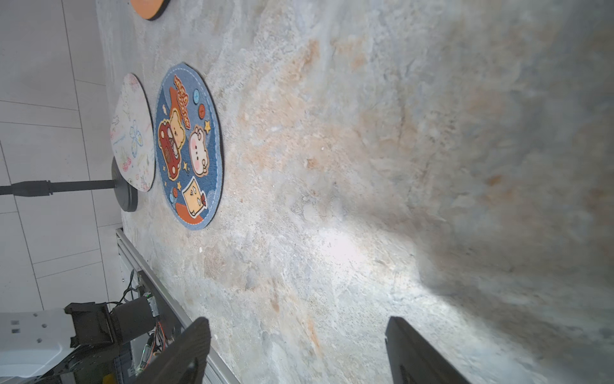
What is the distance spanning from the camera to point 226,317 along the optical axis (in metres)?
0.26

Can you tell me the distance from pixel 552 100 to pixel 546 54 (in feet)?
0.05

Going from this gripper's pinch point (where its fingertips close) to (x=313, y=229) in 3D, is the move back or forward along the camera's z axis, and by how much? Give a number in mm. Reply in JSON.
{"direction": "forward", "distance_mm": 60}

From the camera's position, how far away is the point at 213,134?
0.715 ft

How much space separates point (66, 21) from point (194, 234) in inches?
22.48

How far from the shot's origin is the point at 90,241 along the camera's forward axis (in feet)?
1.94

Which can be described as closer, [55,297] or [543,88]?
[543,88]

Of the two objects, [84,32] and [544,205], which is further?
[84,32]

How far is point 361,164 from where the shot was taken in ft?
0.41

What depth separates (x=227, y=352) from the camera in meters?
0.27

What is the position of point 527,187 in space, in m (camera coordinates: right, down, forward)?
(0.088, -0.005, 0.083)

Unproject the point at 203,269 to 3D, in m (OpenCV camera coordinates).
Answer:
(-0.126, 0.086, 0.285)

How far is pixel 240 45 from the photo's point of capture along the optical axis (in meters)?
0.18

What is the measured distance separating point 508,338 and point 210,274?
0.28 m

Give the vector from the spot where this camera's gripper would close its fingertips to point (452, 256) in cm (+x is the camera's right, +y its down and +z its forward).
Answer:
(7.2, -2.6, 0.7)

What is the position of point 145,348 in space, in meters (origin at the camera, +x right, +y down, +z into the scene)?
(-0.317, 0.286, 0.443)

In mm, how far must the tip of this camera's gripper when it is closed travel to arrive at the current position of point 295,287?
82

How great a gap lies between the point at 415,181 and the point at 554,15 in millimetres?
67

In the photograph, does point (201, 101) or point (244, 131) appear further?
point (201, 101)

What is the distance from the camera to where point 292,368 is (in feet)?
0.63

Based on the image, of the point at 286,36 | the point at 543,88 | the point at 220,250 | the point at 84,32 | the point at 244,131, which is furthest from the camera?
the point at 84,32

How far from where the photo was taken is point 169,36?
254 mm

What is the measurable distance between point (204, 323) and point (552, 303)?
0.452 feet

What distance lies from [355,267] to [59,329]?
457mm

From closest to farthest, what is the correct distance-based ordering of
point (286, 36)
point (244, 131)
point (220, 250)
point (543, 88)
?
point (543, 88), point (286, 36), point (244, 131), point (220, 250)

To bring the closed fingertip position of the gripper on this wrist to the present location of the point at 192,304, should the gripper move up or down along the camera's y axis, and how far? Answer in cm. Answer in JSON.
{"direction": "down", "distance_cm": 9.8}

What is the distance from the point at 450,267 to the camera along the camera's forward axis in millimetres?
103
